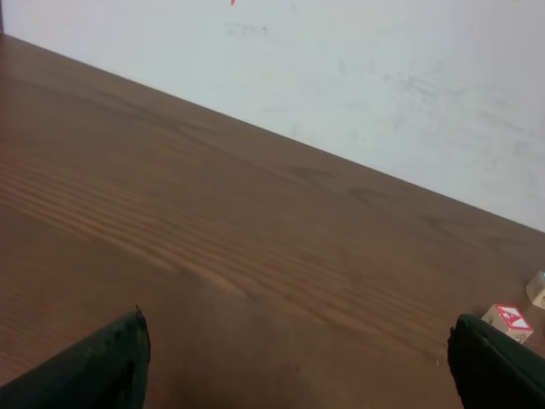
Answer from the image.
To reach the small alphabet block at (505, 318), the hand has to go right.
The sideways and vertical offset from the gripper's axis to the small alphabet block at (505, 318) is 191mm right and 185mm down.
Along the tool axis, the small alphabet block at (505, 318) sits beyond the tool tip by 198mm.
